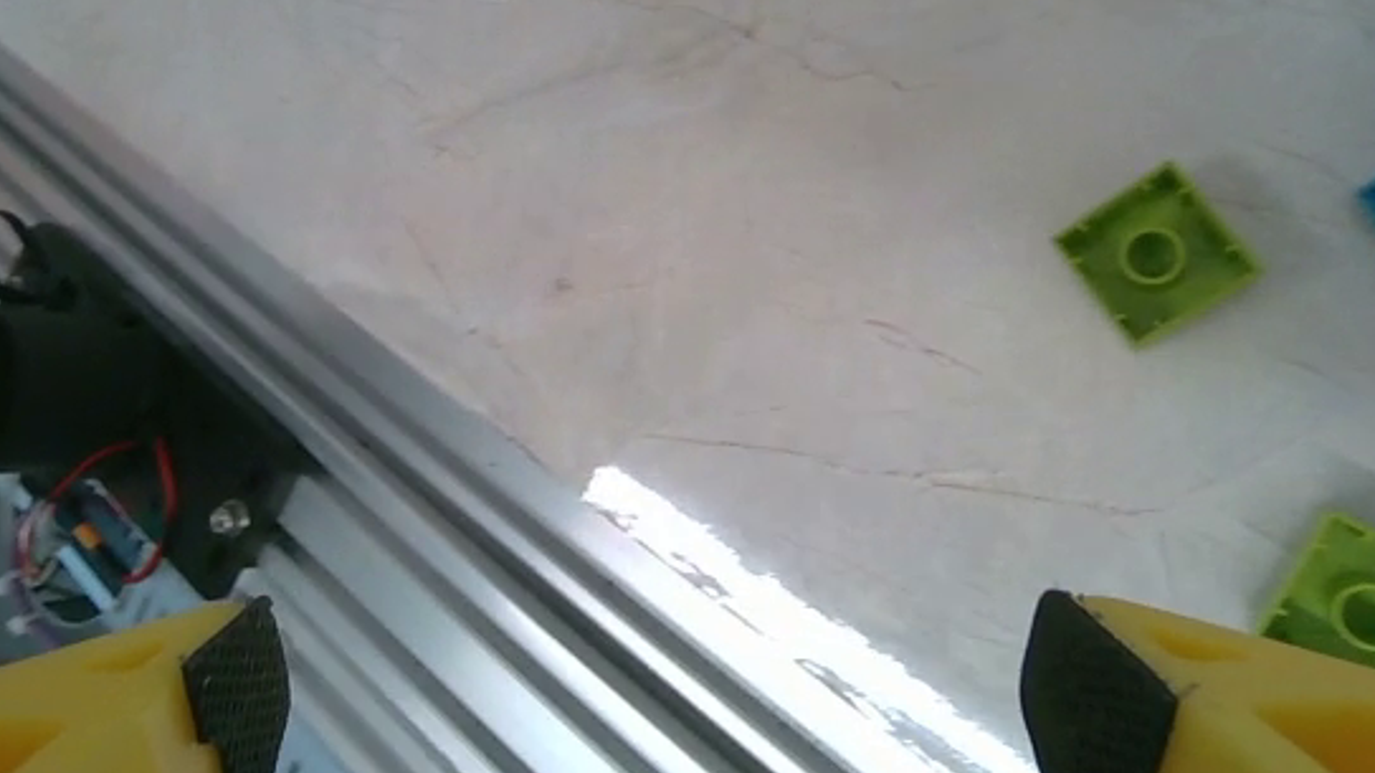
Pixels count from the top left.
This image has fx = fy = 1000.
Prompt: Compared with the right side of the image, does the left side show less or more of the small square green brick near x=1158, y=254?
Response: Less.

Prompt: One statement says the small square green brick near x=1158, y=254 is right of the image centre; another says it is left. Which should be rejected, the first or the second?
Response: The second.

